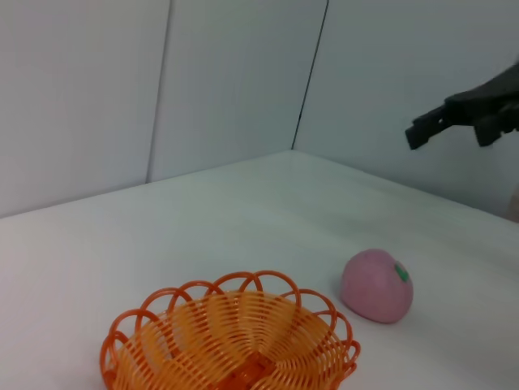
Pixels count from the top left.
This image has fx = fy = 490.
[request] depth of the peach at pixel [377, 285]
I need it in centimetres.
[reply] approx. 41.2 centimetres
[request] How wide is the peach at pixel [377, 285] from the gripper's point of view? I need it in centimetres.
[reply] approx. 6.2 centimetres
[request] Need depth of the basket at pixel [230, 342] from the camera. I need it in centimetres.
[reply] approx. 33.8 centimetres
